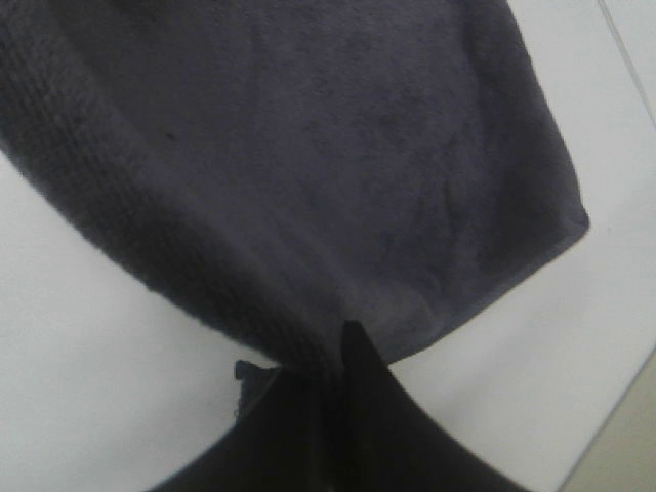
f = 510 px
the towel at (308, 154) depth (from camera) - 9.3 in
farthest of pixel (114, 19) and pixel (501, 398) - pixel (501, 398)
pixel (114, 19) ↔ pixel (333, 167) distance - 4.2 in
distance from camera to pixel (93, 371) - 7.5 in
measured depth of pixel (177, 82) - 8.3 in
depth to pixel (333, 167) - 9.5 in
